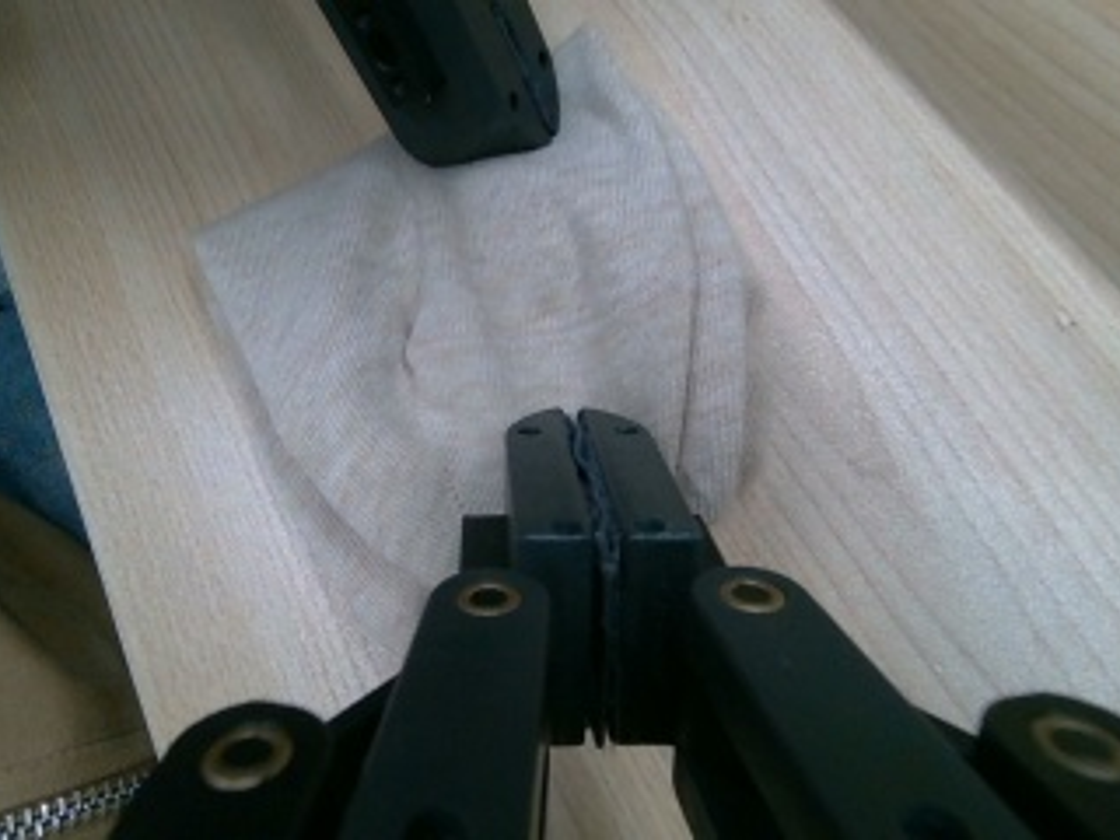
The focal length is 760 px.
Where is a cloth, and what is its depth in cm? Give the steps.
Position in the image: (467, 295)
Edges: (277, 451), (729, 234)
Size in pixels = √((729 − 277)² + (451 − 234)²) = 501 px
Real size ≈ 8.8 cm
Distance from the camera = focal length × real size / size in pixels = 760 × 8.8 / 501 = 13.3 cm
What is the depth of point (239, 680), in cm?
12.4
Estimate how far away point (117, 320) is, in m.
0.150
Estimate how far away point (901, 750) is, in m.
0.048
